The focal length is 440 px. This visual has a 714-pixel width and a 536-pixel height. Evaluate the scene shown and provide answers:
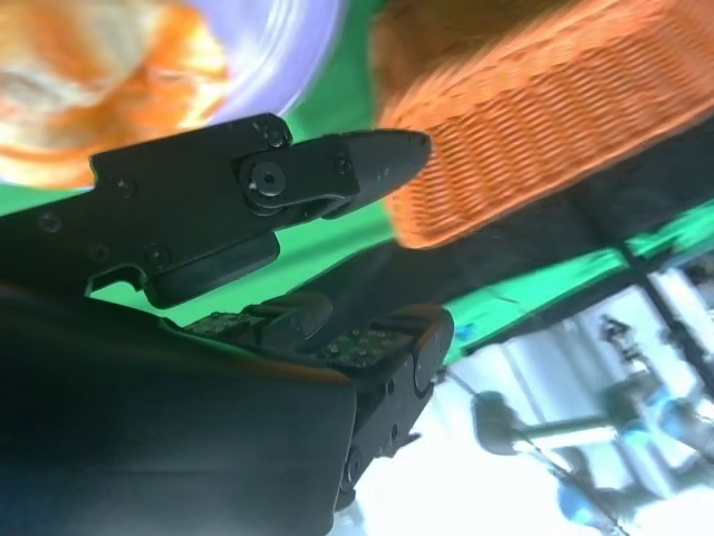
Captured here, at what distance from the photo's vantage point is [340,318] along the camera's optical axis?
806mm

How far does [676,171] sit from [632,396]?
0.774 meters

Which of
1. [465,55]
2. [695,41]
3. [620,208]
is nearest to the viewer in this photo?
[465,55]

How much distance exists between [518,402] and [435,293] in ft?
4.054

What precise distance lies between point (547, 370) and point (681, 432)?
0.488m

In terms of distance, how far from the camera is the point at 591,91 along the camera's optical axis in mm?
339

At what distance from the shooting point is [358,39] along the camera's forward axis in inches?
9.72

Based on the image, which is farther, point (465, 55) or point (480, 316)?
point (480, 316)

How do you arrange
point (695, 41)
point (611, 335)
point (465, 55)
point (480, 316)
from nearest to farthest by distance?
point (465, 55)
point (695, 41)
point (480, 316)
point (611, 335)

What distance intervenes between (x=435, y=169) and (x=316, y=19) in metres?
0.156

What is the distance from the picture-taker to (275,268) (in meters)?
0.459

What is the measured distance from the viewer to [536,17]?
169 millimetres

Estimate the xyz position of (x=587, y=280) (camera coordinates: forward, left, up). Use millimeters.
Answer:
(922, -482, -30)

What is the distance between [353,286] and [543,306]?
0.504 m

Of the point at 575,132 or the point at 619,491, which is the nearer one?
the point at 575,132

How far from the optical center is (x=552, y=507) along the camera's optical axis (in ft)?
5.474

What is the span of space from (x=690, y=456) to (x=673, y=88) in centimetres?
152.4

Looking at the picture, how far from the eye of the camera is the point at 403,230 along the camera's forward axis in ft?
1.001

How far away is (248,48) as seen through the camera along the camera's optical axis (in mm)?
213

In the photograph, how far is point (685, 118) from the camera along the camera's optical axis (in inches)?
13.14

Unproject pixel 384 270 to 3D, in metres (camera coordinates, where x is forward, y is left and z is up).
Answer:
(0.796, -0.041, -0.008)

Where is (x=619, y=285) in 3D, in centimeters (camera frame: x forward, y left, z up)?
(115.3, -69.0, -5.0)
